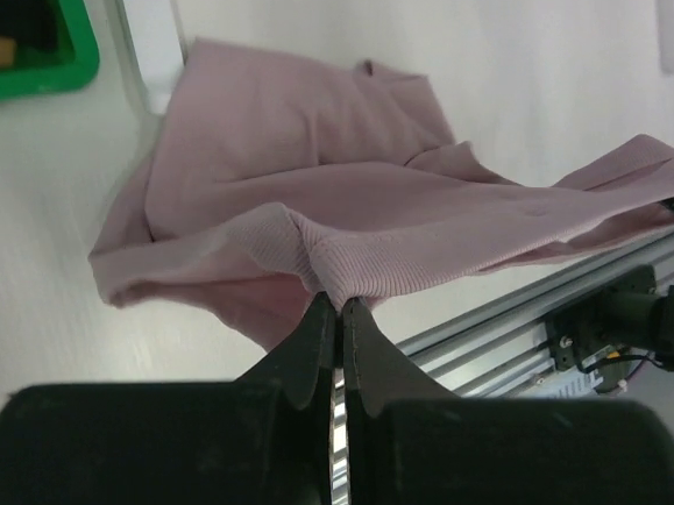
<question>In terms of distance to the camera, which is greater: the surface at (517, 151) or the surface at (103, 232)? Tell me briefly.</question>
<answer>The surface at (517, 151) is more distant.</answer>
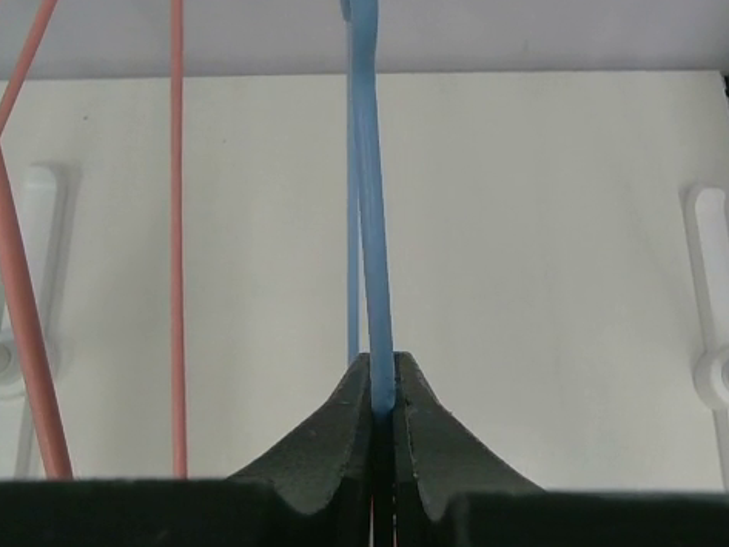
<question>In terms of distance to the camera, which is greater: the surface at (628, 382) or the surface at (376, 447)? Tell me briefly.</question>
<answer>The surface at (628, 382) is more distant.</answer>
